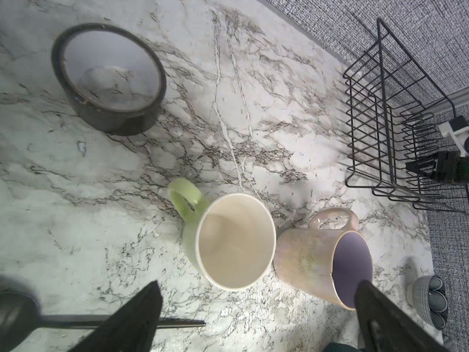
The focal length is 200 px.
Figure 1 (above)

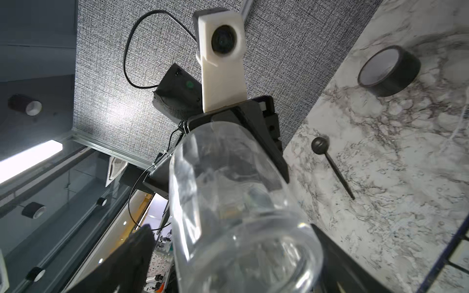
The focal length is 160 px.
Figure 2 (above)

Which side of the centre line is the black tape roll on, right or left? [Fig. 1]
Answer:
left
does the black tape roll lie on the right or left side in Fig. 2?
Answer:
right
